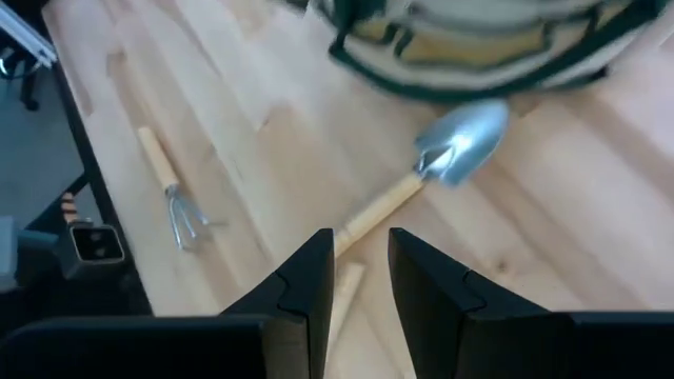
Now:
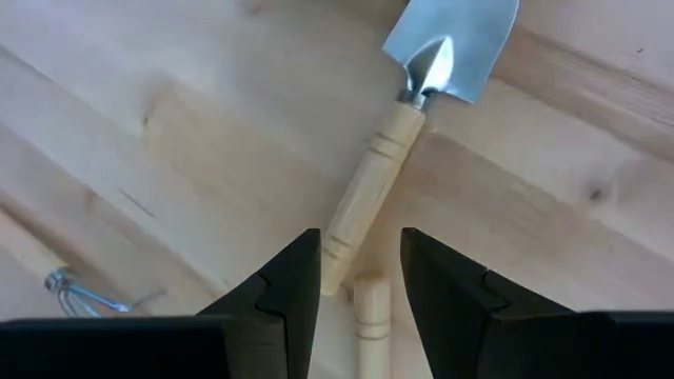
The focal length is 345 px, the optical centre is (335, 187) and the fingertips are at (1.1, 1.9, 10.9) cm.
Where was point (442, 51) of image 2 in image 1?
[449, 152]
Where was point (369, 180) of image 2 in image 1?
[376, 206]
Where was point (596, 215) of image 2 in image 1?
[501, 279]
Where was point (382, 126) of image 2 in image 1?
[396, 181]
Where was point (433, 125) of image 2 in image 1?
[426, 192]
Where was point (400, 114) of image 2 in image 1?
[409, 177]
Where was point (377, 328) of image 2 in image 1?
[346, 289]
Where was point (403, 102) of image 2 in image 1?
[414, 172]
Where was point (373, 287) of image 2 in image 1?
[352, 266]
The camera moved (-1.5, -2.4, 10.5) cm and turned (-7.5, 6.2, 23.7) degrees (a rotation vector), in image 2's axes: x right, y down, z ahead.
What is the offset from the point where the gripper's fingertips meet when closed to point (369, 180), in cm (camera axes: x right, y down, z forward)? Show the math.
In image 1: (376, 206)
Lens distortion: small
Without the rotation = (376, 206) rotated by (7.5, -6.2, -23.7) degrees = (334, 152)
Shift in x = 334 − 369 = -35 px
Pixels from centre = 334 − 335 = -1 px
Depth = (focal length × move right − pixels from centre × move ahead) / shift = (345 × (-1.5) − (-1) × 10.5) / (-35) = (-517.5 − (-10.5)) / (-35) = -507 / (-35) = 14.5 cm
Right of the camera = (x − centre x) × depth / focal length = (369 − 335) × 14.5 / 345 = 1.4 cm
Down from the camera = (y − centre y) × depth / focal length = (180 − 187) × 14.5 / 345 = -0.3 cm
From the fingertips = (right, down, depth) − fingertips = (1.4, -0.3, 14.5) − (1.1, 1.9, 10.9) = (0.3, -2.2, 3.6) cm
Between the fingers? no
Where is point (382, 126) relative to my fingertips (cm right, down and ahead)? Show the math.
In image 1: (396, 181)
Lens distortion: small
Without the rotation = (396, 181) rotated by (7.5, -6.2, -23.7) degrees = (343, 120)
Shift in x = 343 − 382 = -39 px
Pixels from centre = 343 − 335 = 8 px
Depth = (focal length × move right − pixels from centre × move ahead) / shift = (345 × (-1.5) − 8 × 10.5) / (-39) = (-517.5 − 84) / (-39) = -601.5 / (-39) = 15.4 cm
Right of the camera = (x − centre x) × depth / focal length = (382 − 335) × 15.4 / 345 = 2.1 cm
Down from the camera = (y − centre y) × depth / focal length = (126 − 187) × 15.4 / 345 = -2.7 cm
From the fingertips = (right, down, depth) − fingertips = (2.1, -2.7, 15.4) − (1.1, 1.9, 10.9) = (1.0, -4.6, 4.5) cm
Between the fingers? no
